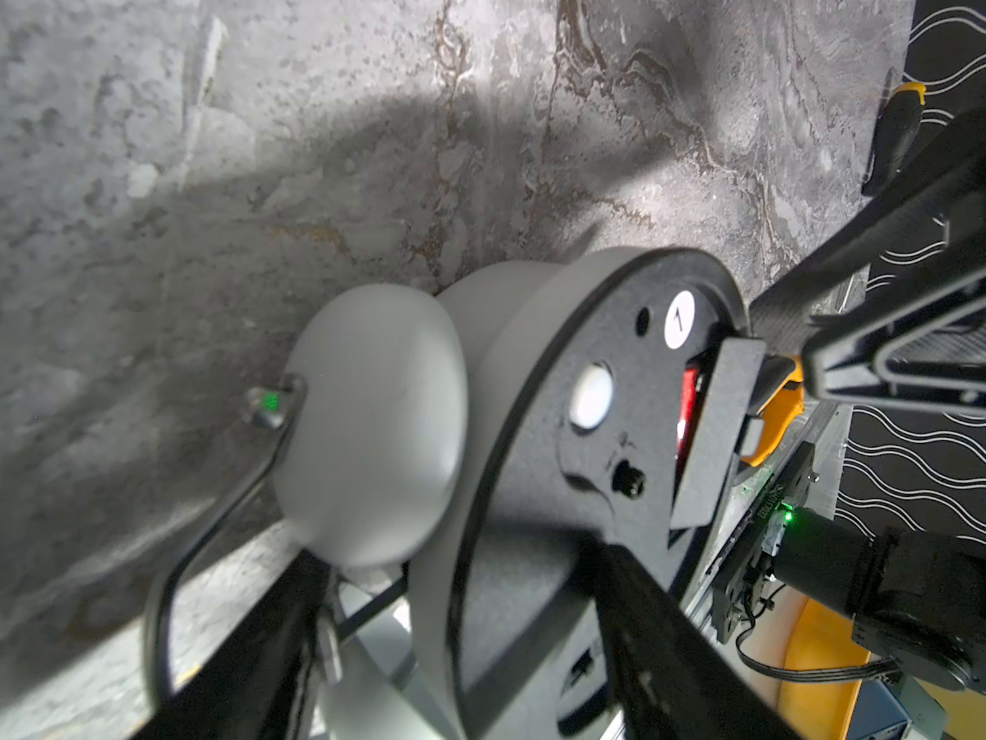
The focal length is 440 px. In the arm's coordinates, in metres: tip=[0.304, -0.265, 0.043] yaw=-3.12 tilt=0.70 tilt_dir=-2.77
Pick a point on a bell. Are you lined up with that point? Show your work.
Bell: pixel (372, 423)
Spot straight below the gripper: (466, 574)
Error right in the picture ≈ -0.022 m
Error up in the picture ≈ 0.042 m
Picture right, in the arm's axes = (cos(yaw), sin(yaw)) = (cos(-3.12), sin(-3.12)) = (-1.000, -0.022)
Picture up, in the arm's axes = (-sin(yaw), cos(yaw)) = (0.022, -1.000)
Move = error right · picture right + error up · picture up = -0.022 · (-1.000, -0.022) + 0.042 · (0.022, -1.000) = (0.023, -0.042) m
Target = tip + move = (0.304, -0.265) + (0.023, -0.042) = (0.327, -0.307) m
Length of the move = √(0.023² + (-0.042)²) = 0.048 m
Lined up (within 0.02 m)? 0.048 ≥ 0.02, so no
